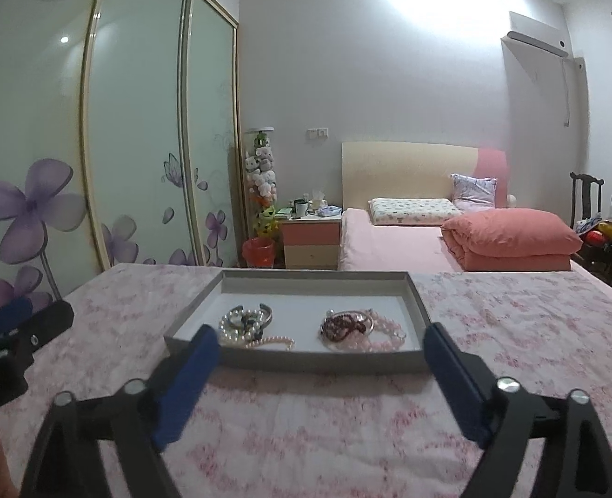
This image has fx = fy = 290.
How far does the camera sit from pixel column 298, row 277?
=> Roughly 48.4 cm.
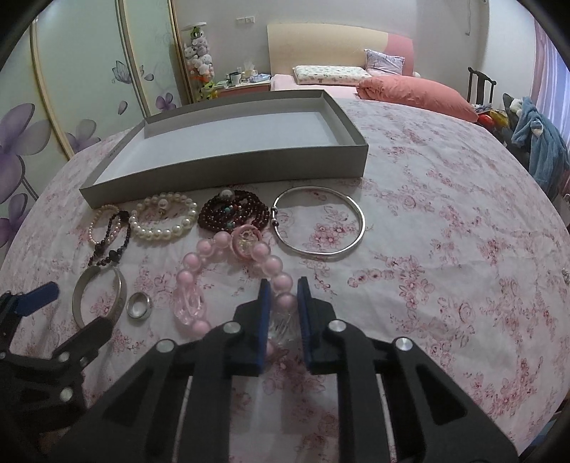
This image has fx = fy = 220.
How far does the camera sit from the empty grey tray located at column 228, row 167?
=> Roughly 17.8 cm.
